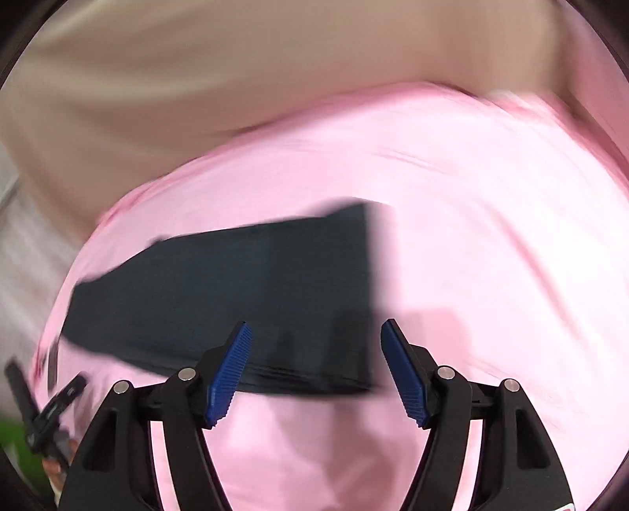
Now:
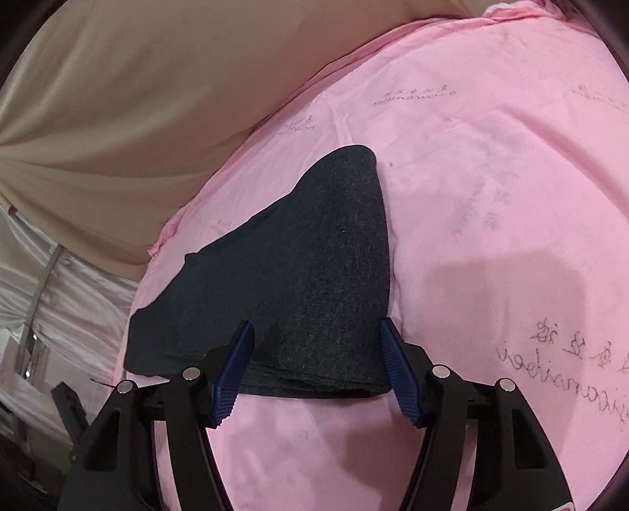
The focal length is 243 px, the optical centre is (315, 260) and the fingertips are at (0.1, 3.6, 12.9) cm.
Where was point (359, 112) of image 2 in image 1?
[364, 156]
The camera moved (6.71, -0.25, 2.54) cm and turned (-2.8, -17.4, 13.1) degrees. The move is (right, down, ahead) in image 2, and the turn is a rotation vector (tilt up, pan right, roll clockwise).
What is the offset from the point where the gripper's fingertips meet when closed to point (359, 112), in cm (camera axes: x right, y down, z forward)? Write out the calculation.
In image 1: (364, 156)
Lens distortion: too large to triangulate
Depth ≈ 25.3 cm
Right of the camera ≈ 5.4 cm
Down from the camera ≈ -18.1 cm
Offset = (right, down, depth) - fingertips = (5.4, -18.1, 25.3) - (0.1, 3.6, 12.9) = (5.3, -21.7, 12.4) cm
Between the fingers? no
